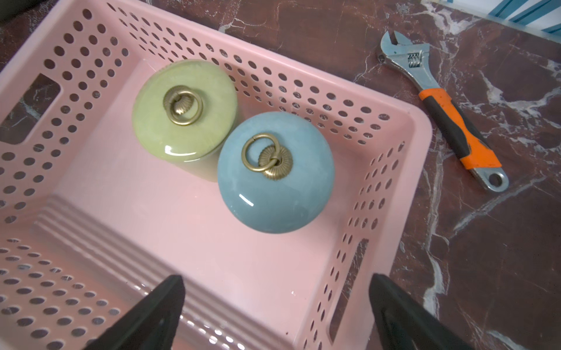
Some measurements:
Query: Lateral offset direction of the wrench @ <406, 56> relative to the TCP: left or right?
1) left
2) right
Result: 2) right
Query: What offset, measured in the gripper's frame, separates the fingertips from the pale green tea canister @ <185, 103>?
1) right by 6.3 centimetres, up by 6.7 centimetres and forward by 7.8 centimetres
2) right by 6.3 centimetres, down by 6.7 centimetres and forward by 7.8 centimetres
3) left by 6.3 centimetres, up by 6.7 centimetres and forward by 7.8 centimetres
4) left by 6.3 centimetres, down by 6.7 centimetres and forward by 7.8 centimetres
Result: 3) left by 6.3 centimetres, up by 6.7 centimetres and forward by 7.8 centimetres
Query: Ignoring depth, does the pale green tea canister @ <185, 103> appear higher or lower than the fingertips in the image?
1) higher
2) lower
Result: 1) higher
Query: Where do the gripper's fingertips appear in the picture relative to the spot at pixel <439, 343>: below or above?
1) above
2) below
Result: 1) above
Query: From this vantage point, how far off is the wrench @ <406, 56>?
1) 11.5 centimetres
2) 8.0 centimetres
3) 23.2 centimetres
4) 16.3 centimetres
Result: 3) 23.2 centimetres
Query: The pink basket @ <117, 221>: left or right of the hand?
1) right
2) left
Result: 2) left
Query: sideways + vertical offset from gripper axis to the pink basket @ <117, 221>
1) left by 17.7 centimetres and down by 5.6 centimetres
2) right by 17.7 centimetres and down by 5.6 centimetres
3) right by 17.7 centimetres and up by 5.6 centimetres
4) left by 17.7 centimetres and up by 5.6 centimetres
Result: 1) left by 17.7 centimetres and down by 5.6 centimetres
